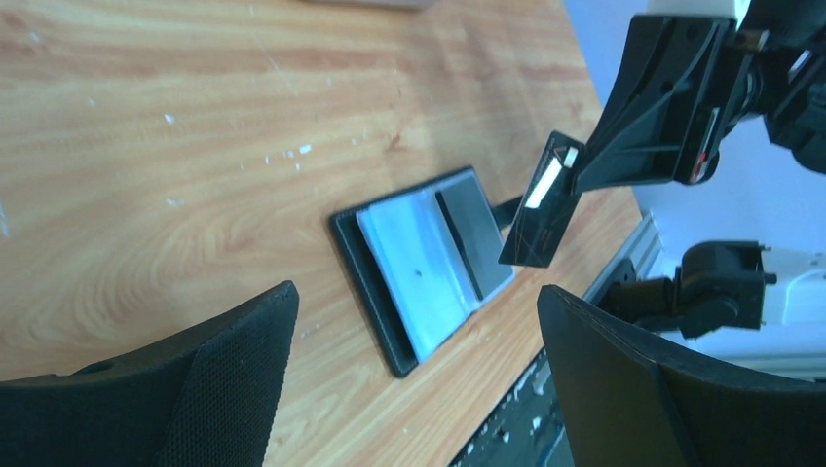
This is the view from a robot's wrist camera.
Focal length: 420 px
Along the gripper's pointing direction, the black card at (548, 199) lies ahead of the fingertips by 10.6 centimeters.
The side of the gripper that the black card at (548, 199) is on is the right.
